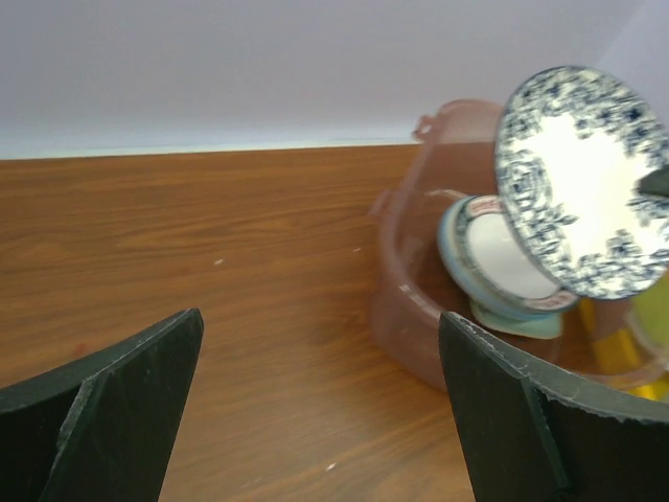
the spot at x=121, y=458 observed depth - 9.4 centimeters
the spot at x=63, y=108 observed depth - 53.1 centimeters
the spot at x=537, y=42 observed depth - 71.1 centimeters
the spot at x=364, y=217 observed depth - 62.4 centimeters
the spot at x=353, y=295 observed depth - 53.5 centimeters
